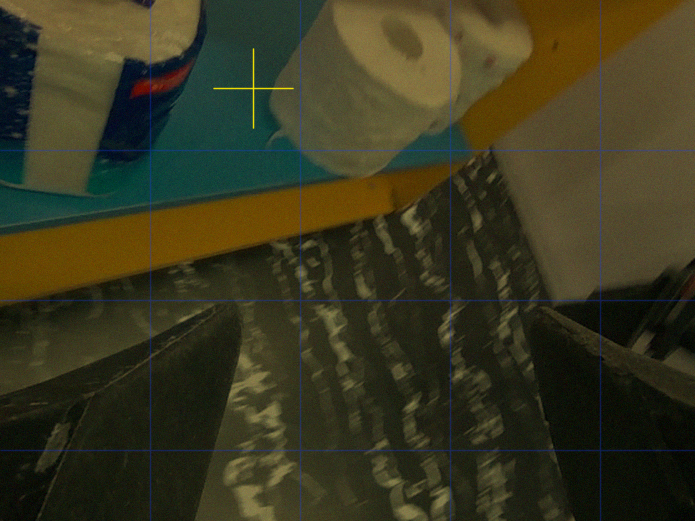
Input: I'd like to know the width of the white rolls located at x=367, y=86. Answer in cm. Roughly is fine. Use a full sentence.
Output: The width of the white rolls located at x=367, y=86 is 11 cm.
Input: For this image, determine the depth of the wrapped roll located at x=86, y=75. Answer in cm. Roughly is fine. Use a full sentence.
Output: The camera's distance to the wrapped roll located at x=86, y=75 comes out to 20 cm.
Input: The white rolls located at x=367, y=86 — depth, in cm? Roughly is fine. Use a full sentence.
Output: The camera sees the white rolls located at x=367, y=86 at a depth of 32 cm.
